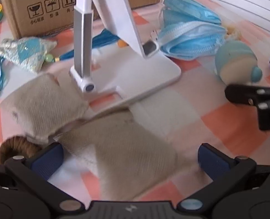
Q1. Report the depth value at point (157, 116).
A1. 17.6 centimeters.

Q2. Report the depth value at point (58, 190).
A2. 7.0 centimeters.

Q3. Report the depth value at point (182, 131).
A3. 16.6 centimeters.

Q4. Report the depth value at point (51, 24).
A4. 25.3 centimeters.

Q5. Report the depth value at point (103, 42).
A5. 24.5 centimeters.

